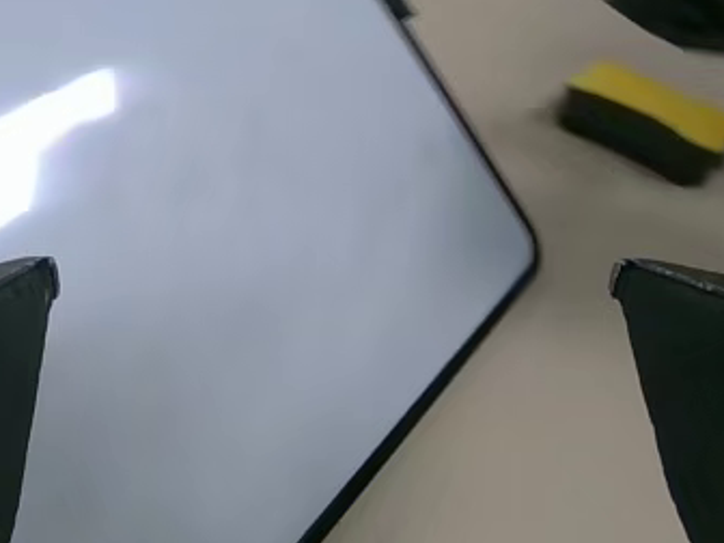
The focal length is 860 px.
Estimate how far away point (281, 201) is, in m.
0.23
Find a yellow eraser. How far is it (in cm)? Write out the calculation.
Position in the image: (649, 121)
Opposite edges: (632, 160), (665, 87)
Size in pixels = sqrt((665 - 632)^2 + (160 - 87)^2) = 80 px
Real size: about 3.5 cm
Depth = focal length * real size / size in pixels = 860 * 3.5 / 80 = 37.6 cm
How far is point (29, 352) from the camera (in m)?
0.10
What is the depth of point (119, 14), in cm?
21.5
